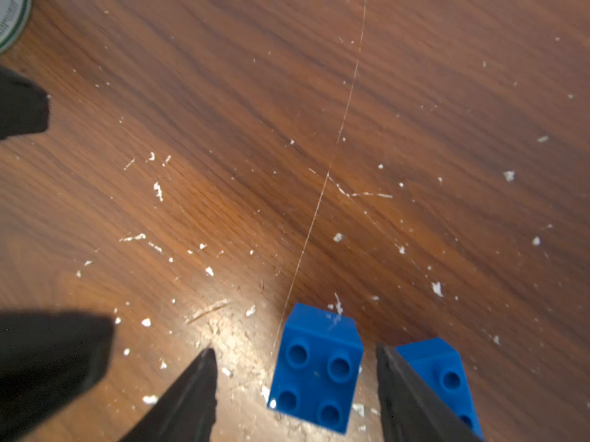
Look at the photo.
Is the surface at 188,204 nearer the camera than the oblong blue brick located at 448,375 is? no
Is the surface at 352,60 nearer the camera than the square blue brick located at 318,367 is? no
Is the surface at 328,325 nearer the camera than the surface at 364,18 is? yes
